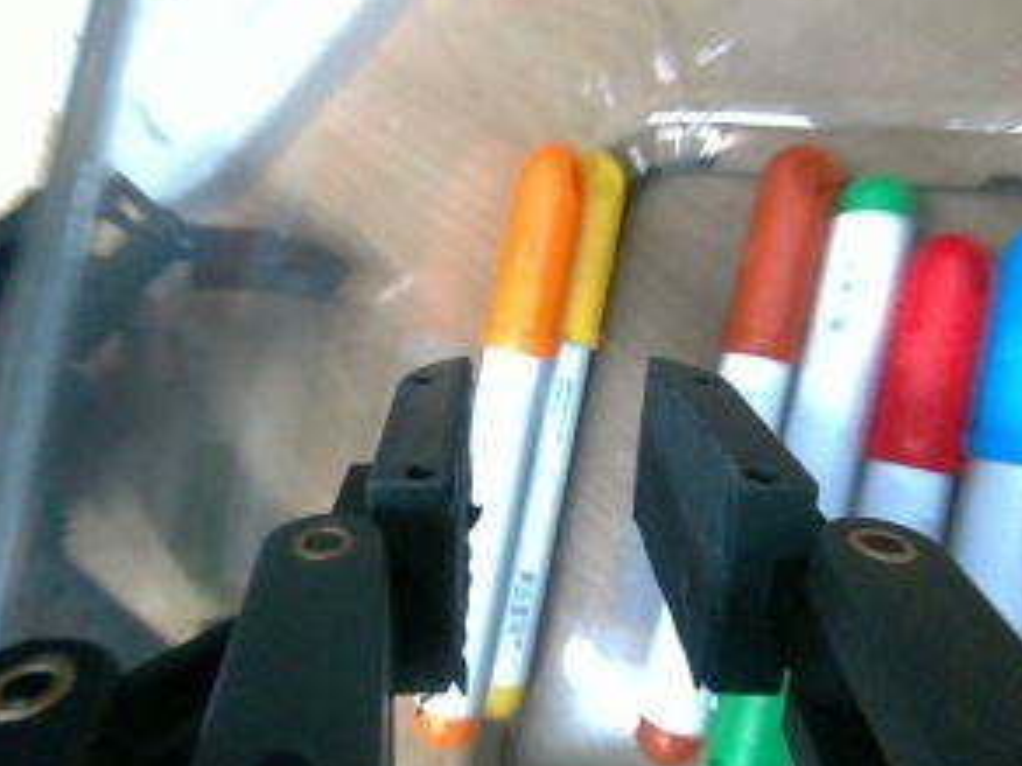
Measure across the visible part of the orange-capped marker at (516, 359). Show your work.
Real size ≈ 13.5 cm
Edges: (448, 745), (555, 146)
Size in the image = √((555 - 448)² + (745 - 146)²) = 608 px
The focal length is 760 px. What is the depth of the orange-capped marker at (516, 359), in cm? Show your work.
Depth = focal length × real size / size in the image = 760 × 13.5 / 608 = 16.9 cm
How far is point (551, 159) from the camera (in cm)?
16.7
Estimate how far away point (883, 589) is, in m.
0.07
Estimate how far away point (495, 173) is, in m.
0.21
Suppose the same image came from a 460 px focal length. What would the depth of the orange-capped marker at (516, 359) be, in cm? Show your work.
Depth = focal length × real size / size in the image = 460 × 13.5 / 608 = 10.2 cm
